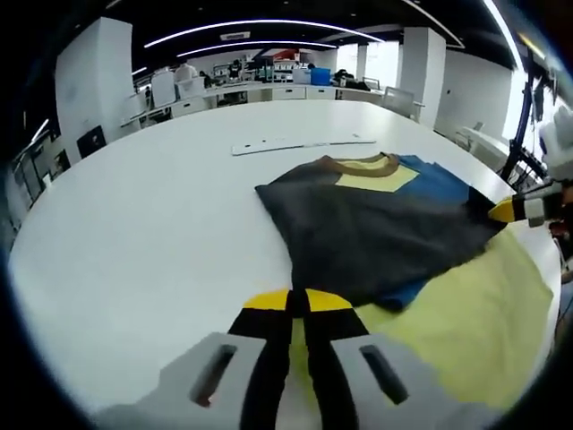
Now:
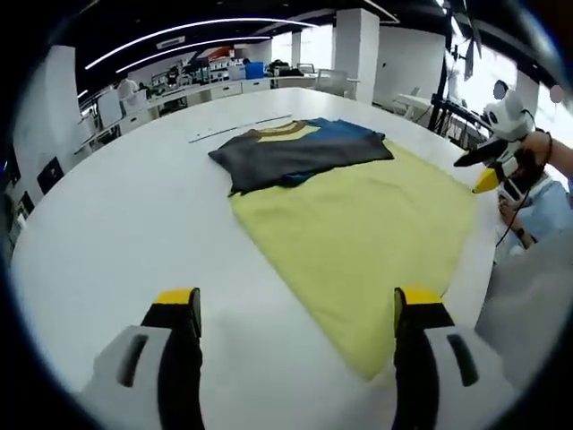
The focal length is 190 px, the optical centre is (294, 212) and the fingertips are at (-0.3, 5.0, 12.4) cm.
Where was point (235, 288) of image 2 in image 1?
out of view
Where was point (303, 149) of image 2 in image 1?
[405, 216]
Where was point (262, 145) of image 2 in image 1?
[345, 195]
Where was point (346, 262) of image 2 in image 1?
out of view
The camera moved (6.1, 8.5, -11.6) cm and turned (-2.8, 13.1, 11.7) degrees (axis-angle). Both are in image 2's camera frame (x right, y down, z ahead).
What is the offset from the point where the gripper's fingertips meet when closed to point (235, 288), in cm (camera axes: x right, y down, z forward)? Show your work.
Same point in image 1: out of view, so can't triangulate
Depth by eye ~ 14.8 cm
Right of the camera ~ -5.1 cm
Down from the camera ~ 6.6 cm
From the fingertips = (right, down, depth) - fingertips = (-5.1, 6.6, 14.8) - (-0.3, 5.0, 12.4) = (-4.8, 1.6, 2.4) cm
Is that point where the fingertips would close? no
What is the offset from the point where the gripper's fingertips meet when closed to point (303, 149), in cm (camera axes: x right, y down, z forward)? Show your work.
Same point in image 1: (405, 216)
Lens distortion: too large to triangulate
Depth by eye ~ 31.2 cm
Right of the camera ~ 1.4 cm
Down from the camera ~ -10.8 cm
From the fingertips = (right, down, depth) - fingertips = (1.4, -10.8, 31.2) - (-0.3, 5.0, 12.4) = (1.7, -15.8, 18.8) cm
Is that point where the fingertips would close? no
